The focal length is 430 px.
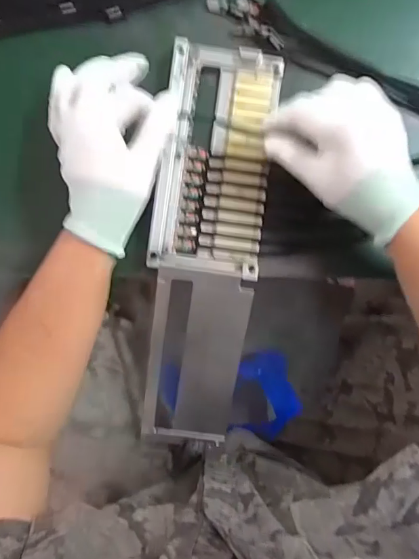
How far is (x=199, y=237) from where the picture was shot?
395 millimetres

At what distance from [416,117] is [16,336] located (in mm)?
413

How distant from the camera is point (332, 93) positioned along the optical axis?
1.078ft

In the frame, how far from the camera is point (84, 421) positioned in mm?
432

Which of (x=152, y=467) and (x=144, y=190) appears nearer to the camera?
(x=144, y=190)

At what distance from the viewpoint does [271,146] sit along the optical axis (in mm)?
351

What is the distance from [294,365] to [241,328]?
675 mm

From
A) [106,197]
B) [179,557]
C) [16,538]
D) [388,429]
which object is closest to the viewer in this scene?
[179,557]

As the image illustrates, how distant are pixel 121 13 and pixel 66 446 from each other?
417 mm

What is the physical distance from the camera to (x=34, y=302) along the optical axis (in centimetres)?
34.4

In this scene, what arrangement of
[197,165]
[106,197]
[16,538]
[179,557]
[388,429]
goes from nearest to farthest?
[179,557] < [16,538] < [106,197] < [197,165] < [388,429]

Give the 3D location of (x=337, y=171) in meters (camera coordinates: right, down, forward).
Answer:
(0.094, -0.079, 0.318)

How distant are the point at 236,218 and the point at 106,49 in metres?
0.20

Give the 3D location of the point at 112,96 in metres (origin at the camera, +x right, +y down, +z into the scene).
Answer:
(-0.075, -0.141, 0.333)

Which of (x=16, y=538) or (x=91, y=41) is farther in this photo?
(x=91, y=41)

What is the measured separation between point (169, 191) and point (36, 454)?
25.4cm

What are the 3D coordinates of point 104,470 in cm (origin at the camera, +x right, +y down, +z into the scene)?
(-10.9, 19.9, 45.0)

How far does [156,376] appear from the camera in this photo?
426 mm

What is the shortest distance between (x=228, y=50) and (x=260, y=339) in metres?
0.75

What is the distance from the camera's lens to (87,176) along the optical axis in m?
0.33

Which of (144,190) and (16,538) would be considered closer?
(16,538)

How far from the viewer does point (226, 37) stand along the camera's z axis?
400 mm

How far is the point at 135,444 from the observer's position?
463mm
